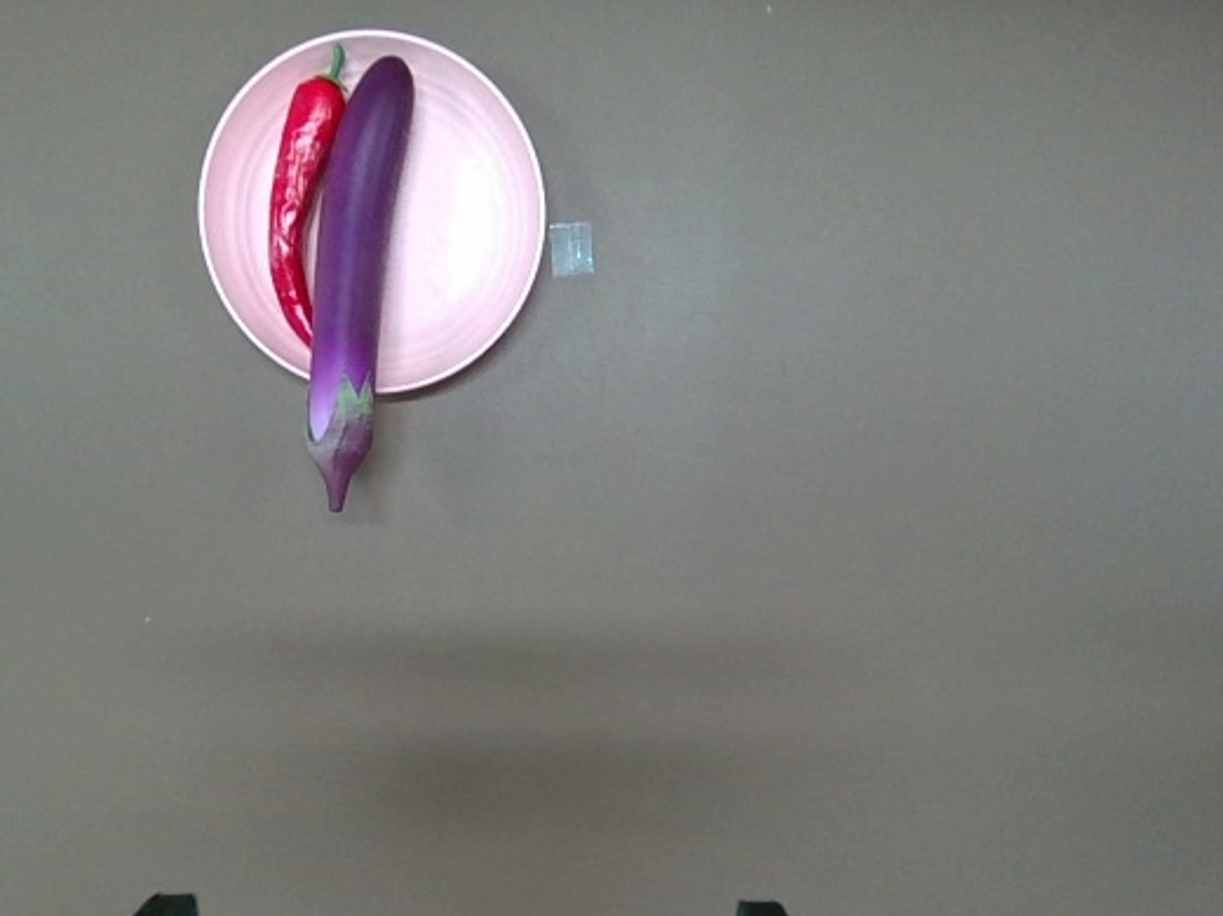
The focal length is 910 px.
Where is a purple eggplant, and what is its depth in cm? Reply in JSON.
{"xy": [367, 158], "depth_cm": 49.1}
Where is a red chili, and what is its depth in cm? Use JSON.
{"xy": [315, 111], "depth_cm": 50.4}
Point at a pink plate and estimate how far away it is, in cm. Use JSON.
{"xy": [470, 205], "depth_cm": 52.9}
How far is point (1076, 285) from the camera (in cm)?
52.7
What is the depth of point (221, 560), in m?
0.56
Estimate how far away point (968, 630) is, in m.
0.56
